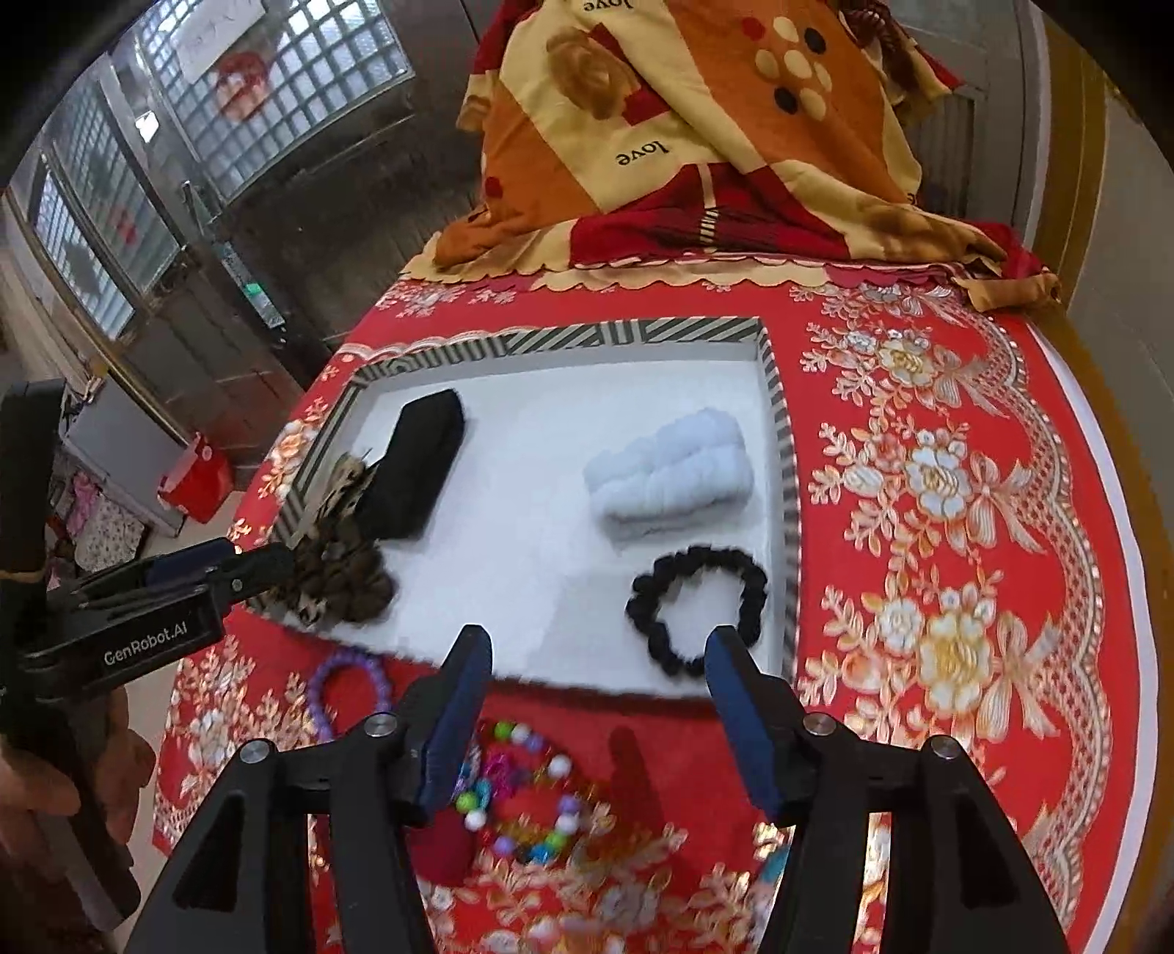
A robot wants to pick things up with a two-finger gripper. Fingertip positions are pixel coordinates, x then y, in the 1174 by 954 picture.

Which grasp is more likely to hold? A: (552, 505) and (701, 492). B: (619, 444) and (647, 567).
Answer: B

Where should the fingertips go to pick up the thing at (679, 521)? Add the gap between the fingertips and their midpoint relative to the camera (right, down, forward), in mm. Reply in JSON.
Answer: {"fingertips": [[590, 533], [761, 501]], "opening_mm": 90, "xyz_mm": [43, -2, 228]}

